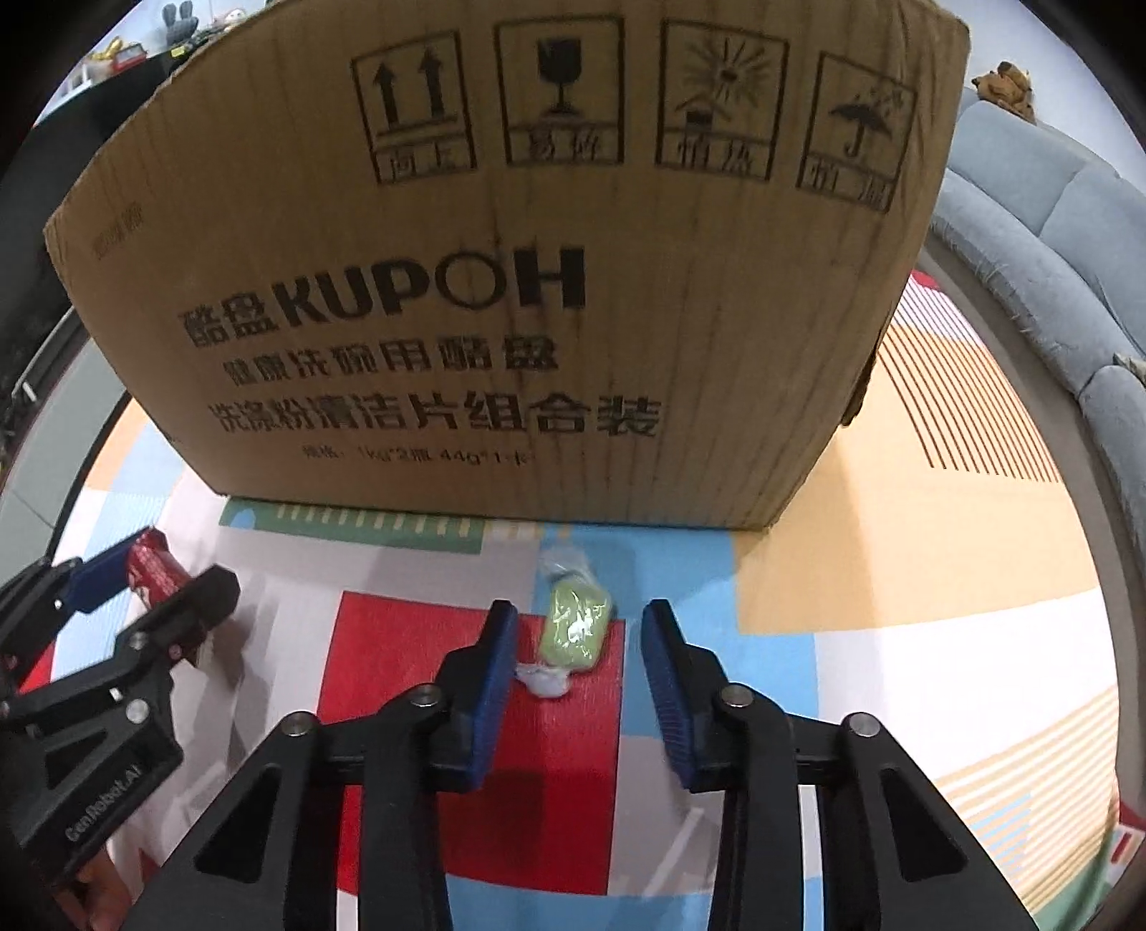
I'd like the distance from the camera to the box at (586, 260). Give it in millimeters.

~63 millimeters

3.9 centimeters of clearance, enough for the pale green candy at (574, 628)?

Yes

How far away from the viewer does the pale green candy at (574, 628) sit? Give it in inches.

~4.6 inches

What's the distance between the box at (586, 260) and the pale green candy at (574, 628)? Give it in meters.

~0.092 meters

